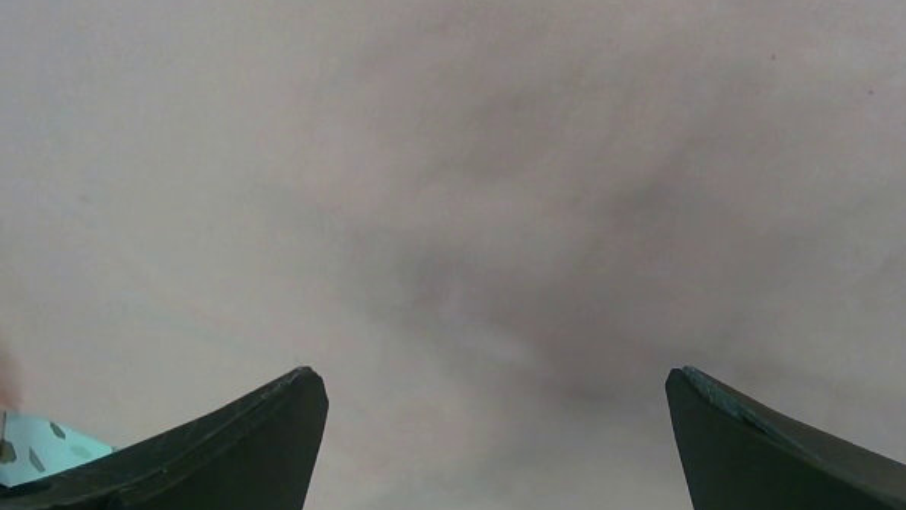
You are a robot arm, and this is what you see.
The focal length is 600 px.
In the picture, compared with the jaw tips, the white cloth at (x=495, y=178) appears higher.
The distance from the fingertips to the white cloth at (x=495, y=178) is 63 millimetres.
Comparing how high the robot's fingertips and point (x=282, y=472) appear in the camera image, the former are higher.
